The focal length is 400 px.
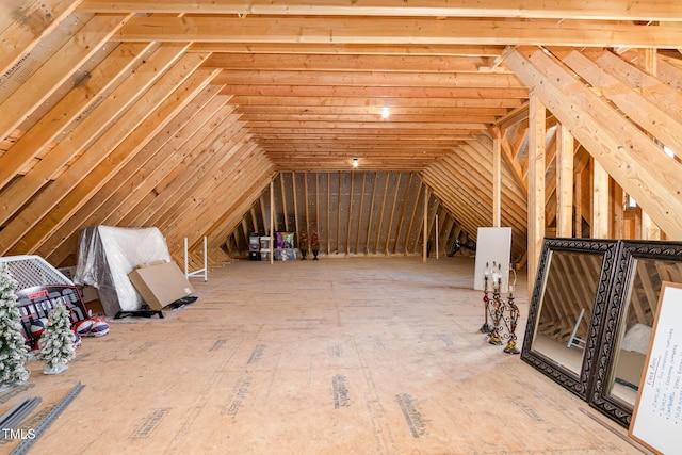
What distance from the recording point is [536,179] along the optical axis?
3746mm

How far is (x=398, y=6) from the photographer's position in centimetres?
285

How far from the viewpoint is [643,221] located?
3.49 m

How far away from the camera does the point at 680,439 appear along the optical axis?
5.95ft

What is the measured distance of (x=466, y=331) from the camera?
3.98m

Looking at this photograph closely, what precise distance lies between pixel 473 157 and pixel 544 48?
13.1 ft

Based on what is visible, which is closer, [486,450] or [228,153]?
[486,450]

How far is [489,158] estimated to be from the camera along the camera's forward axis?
7.52 meters

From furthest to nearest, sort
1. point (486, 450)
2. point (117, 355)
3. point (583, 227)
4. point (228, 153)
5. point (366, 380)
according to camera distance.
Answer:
point (583, 227) → point (228, 153) → point (117, 355) → point (366, 380) → point (486, 450)

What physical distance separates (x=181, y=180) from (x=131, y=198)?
0.93 metres

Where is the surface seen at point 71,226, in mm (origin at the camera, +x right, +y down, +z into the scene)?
(-3285, -13, 4918)

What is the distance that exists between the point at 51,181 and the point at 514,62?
4547 mm

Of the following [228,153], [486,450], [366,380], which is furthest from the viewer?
[228,153]

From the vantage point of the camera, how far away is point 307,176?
11570 millimetres

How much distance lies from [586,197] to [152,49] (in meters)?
6.84

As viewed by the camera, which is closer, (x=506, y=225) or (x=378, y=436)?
(x=378, y=436)

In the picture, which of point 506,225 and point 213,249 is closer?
point 506,225

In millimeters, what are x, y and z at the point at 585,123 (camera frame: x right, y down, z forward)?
(1833, -783, 3020)

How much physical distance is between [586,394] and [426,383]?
0.96 m

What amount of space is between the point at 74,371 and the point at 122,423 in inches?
44.0

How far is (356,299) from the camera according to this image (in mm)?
5738

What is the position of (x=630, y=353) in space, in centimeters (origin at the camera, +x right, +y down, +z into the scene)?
(171, 74, 239)

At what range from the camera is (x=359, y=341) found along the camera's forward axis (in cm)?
366
